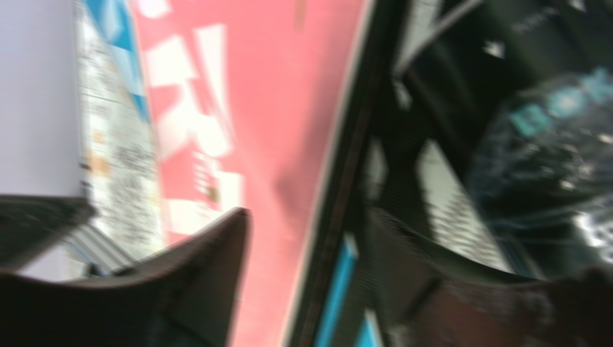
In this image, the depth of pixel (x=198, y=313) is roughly 3.3 inches.
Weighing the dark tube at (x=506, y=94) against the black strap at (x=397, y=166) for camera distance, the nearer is the dark tube.
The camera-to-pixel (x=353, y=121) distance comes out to 6.2 inches.
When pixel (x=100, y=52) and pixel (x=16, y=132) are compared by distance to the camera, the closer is pixel (x=100, y=52).
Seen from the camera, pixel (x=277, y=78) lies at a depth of 6.7 inches.
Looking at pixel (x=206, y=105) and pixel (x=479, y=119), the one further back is pixel (x=206, y=105).
